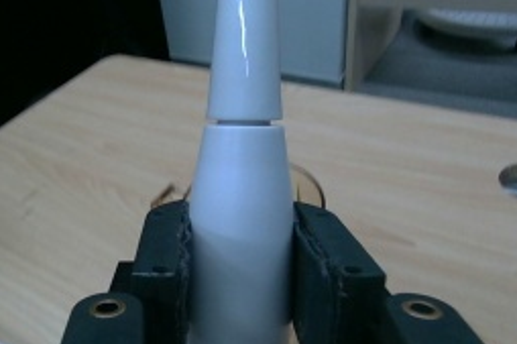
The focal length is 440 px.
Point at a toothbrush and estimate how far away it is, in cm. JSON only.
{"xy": [237, 261], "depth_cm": 8.8}
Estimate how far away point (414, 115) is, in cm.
43.5
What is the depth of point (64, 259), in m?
0.37
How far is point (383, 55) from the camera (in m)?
1.63
